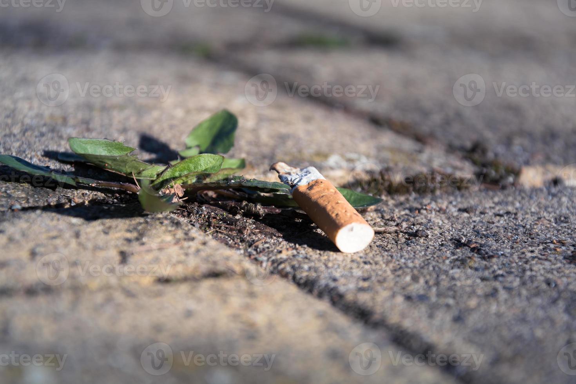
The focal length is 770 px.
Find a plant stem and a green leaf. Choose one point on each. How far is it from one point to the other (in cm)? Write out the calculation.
Plant stem: pixel (117, 186), depth ≈ 17.1 cm
Green leaf: pixel (114, 157), depth ≈ 17.0 cm
Difference across the image ≈ 0.6 cm
Depth difference = 17.1 - 17.0 = 0.1 cm
Straight-line distance = √(difference across the image² + depth difference²) = √(0.6² + 0.1²) = 0.6 cm
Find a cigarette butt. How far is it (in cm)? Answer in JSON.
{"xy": [326, 207], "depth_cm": 16.3}
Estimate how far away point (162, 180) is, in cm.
17.2
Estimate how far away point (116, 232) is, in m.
0.157
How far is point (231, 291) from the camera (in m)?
0.146
